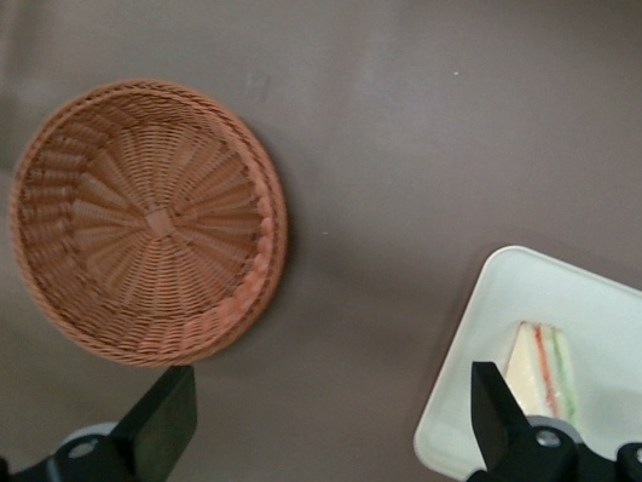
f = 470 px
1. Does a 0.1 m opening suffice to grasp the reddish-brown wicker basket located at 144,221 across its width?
nope
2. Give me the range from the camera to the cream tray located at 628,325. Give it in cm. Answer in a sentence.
Looking through the camera, the cream tray located at 628,325 is about 50 cm away.
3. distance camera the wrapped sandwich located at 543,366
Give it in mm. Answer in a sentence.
The estimated depth of the wrapped sandwich located at 543,366 from the camera is 495 mm.
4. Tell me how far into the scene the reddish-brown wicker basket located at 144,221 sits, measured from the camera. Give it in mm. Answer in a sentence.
The reddish-brown wicker basket located at 144,221 lies at roughly 522 mm from the camera.
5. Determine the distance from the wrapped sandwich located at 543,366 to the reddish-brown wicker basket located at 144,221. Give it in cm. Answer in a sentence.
The distance separating the wrapped sandwich located at 543,366 and the reddish-brown wicker basket located at 144,221 is roughly 46 cm.
